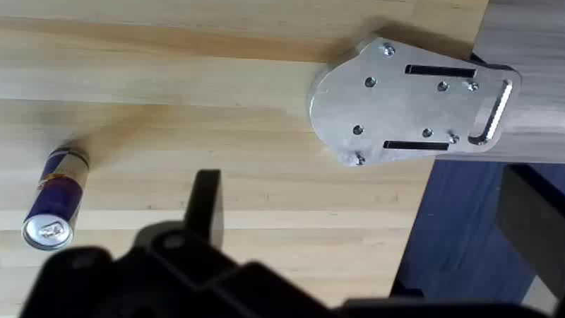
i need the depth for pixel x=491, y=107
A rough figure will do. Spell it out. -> seventy-three centimetres
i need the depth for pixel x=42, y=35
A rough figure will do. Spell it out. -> fifty-five centimetres
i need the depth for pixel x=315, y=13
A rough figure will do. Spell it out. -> fifty-nine centimetres
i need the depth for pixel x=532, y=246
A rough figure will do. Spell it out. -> fifteen centimetres
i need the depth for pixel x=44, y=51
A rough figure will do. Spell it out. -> fifty-six centimetres
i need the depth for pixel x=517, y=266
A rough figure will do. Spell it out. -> two hundred seven centimetres
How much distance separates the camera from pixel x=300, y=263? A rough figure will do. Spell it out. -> eighty-one centimetres
